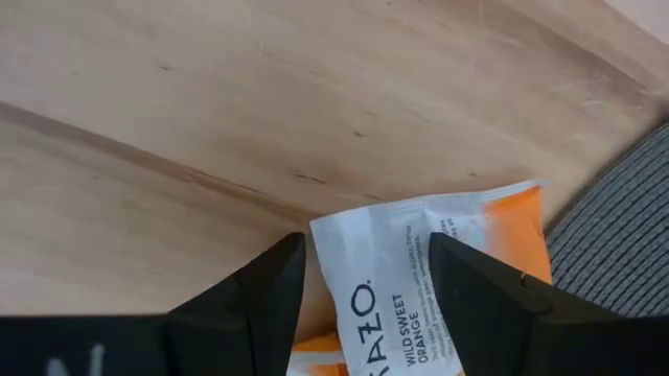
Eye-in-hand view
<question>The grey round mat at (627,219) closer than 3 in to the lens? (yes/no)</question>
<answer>no</answer>
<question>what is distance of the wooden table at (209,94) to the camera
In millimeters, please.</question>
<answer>86 mm</answer>
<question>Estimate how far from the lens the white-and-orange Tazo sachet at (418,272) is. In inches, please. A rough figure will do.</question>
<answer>4 in</answer>
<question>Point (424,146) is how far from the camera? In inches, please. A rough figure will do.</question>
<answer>4 in</answer>
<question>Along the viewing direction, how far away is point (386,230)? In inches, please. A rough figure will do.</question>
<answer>4 in</answer>
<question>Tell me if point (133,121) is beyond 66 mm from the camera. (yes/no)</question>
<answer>yes</answer>
